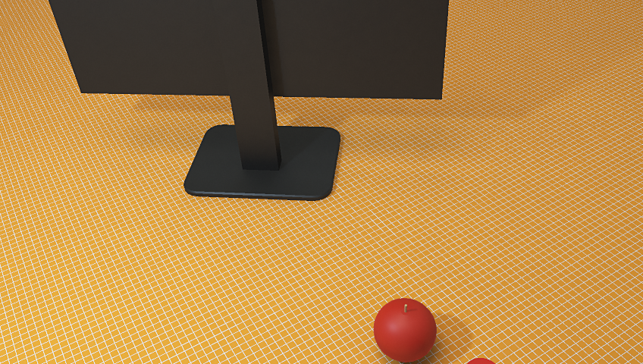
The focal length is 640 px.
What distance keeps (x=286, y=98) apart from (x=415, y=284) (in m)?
0.463

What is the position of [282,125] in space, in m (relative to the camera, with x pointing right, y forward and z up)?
(-0.064, 1.058, 0.093)

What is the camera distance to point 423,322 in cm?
67.2

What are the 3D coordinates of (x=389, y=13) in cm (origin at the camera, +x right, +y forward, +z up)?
(8.4, 79.9, 20.9)

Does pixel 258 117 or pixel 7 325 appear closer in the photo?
pixel 7 325

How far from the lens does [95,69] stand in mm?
908

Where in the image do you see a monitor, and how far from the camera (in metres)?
(257, 71), 0.846 metres

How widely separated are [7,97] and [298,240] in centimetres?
67.4

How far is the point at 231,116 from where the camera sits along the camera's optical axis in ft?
3.568

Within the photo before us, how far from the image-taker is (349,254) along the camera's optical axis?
83.0 centimetres

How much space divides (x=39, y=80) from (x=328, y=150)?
2.001 ft

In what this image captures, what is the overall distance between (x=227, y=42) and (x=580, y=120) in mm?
571

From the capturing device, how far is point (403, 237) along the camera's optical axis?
33.35 inches

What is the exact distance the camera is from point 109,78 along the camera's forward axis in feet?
3.001

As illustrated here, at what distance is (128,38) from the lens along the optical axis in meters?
0.868

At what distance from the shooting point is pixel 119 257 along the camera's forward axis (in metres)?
0.850

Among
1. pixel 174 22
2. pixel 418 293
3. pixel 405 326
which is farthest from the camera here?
pixel 174 22

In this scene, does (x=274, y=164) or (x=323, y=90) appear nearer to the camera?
(x=323, y=90)
